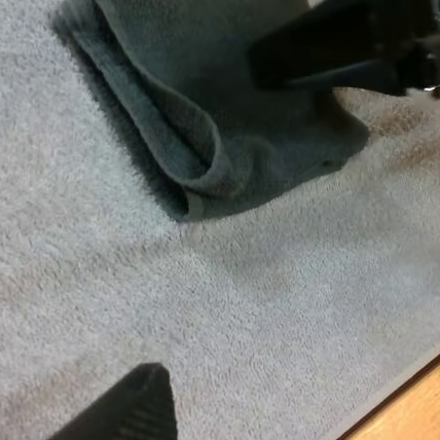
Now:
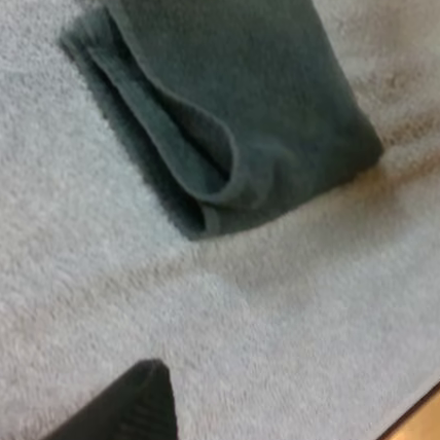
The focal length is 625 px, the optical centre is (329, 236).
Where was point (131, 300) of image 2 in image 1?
[117, 275]
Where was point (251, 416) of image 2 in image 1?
[235, 392]
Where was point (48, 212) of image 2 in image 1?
[38, 188]
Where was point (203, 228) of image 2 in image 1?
[186, 211]
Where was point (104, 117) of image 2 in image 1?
[94, 99]
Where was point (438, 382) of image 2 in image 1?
[423, 368]
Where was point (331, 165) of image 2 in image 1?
[318, 151]
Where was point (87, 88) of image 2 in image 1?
[79, 71]
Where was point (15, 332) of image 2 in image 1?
[3, 301]
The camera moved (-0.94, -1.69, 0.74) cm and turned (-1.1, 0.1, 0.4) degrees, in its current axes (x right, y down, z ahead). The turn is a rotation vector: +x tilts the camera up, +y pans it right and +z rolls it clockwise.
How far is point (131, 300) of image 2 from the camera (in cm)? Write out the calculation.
In image 1: (117, 275)
Lens distortion: small
Without the rotation = (117, 275) rotated by (1.1, -0.1, -0.4) degrees = (116, 264)
Disparity in y = 264 - 300 = -36 px
Pixels from centre = 264 - 236 = 28 px
Depth = (focal length * move down - pixels from centre * move ahead) / disparity = (625 * (-1.69) - 28 * 0.74) / (-36) = (-1056.25 - 20.72) / (-36) = -1076.97 / (-36) = 29.9 cm
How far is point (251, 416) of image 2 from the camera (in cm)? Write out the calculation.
In image 1: (235, 392)
Lens distortion: small
Without the rotation = (235, 392) rotated by (1.1, -0.1, -0.4) degrees = (235, 380)
Disparity in y = 380 - 416 = -36 px
Pixels from centre = 380 - 236 = 144 px
Depth = (focal length * move down - pixels from centre * move ahead) / disparity = (625 * (-1.69) - 144 * 0.74) / (-36) = (-1056.25 - 106.56) / (-36) = -1162.81 / (-36) = 32.3 cm
